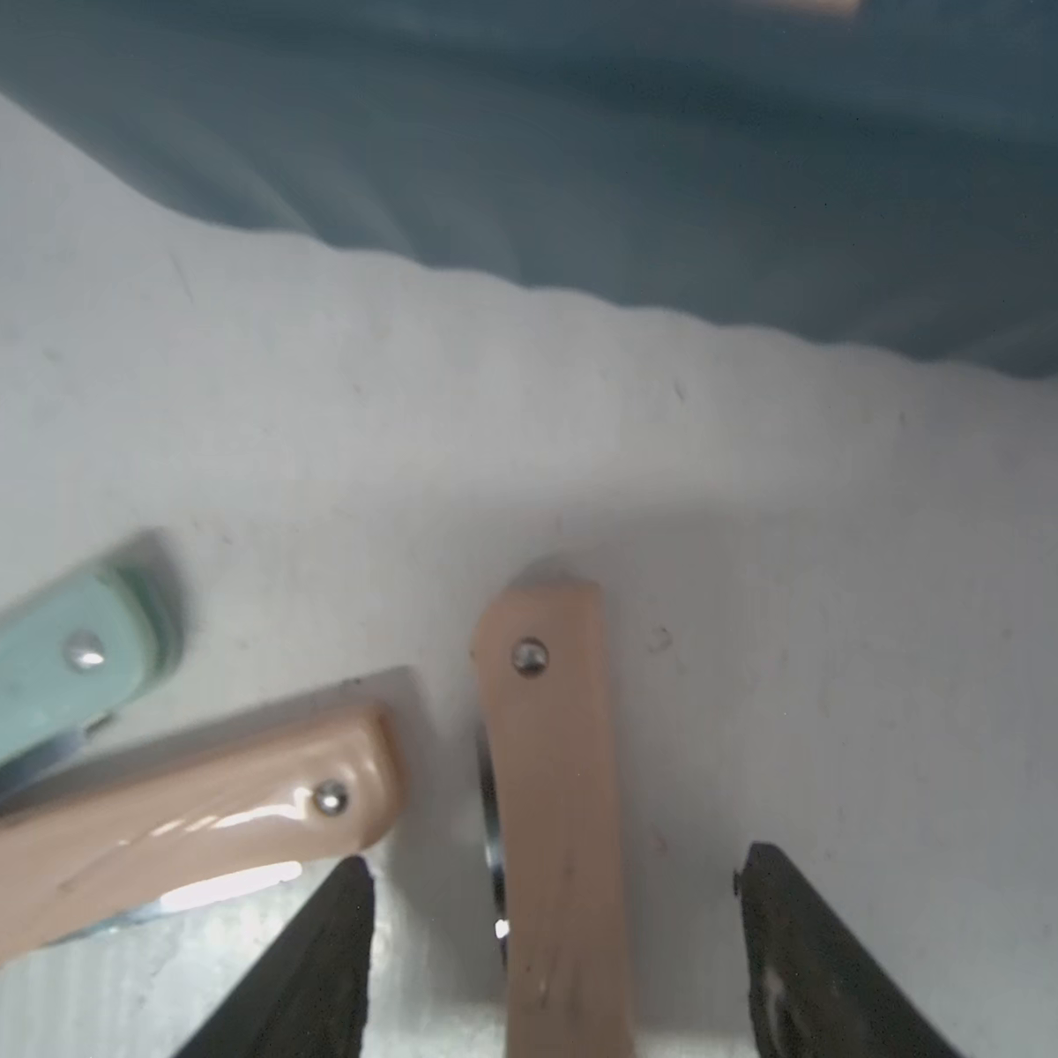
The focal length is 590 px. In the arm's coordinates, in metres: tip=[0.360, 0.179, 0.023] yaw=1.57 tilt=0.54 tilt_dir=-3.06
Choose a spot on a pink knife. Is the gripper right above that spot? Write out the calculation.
Pink knife: at (547, 733)
Going straight down, the gripper lands at: (532, 886)
Offset right in the image ~ 0.003 m
Offset up in the image ~ 0.023 m
Image right, in the arm's axes = (cos(yaw), sin(yaw)) = (cos(1.57), sin(1.57)) = (0.001, 1.000)
Image up, in the arm's axes = (-sin(yaw), cos(yaw)) = (-1.000, 0.001)
Move = offset right * image right + offset up * image up = 0.003 * (0.001, 1.000) + 0.023 * (-1.000, 0.001) = (-0.023, 0.003) m
New position = tip + move = (0.360, 0.179) + (-0.023, 0.003) = (0.337, 0.182) m
Length of the move = sqrt((-0.023)**2 + 0.003**2) = 0.023 m
Lined up (within 0.02 m)? 0.023 >= 0.02, so no
